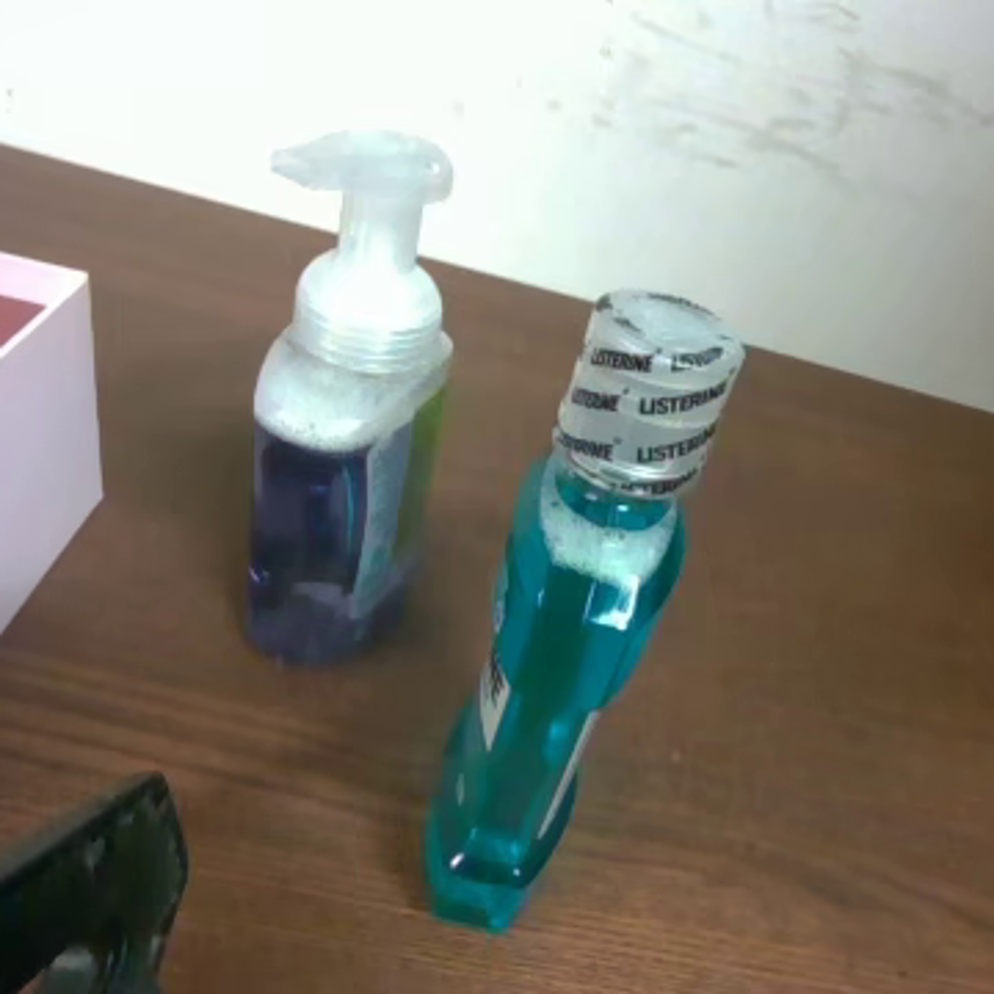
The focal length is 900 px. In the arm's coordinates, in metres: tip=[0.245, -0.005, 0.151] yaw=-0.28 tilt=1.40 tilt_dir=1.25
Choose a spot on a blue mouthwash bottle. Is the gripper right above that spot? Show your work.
Blue mouthwash bottle: pixel (597, 539)
Where the gripper would land: below the image
Gap right in the image ≈ 0.005 m
Gap up in the image ≈ 0.089 m
Image right, in the arm's axes = (cos(yaw), sin(yaw)) = (cos(-0.28), sin(-0.28)) = (0.961, -0.276)
Image up, in the arm's axes = (-sin(yaw), cos(yaw)) = (0.276, 0.961)
Move = gap right × image right + gap up × image up = 0.005 × (0.961, -0.276) + 0.089 × (0.276, 0.961) = (0.029, 0.084) m
Target = tip + move = (0.245, -0.005) + (0.029, 0.084) = (0.274, 0.079) m
Length of the move = √(0.029² + 0.084²) = 0.089 m
Lined up (within 0.02 m)? 0.089 ≥ 0.02, so no
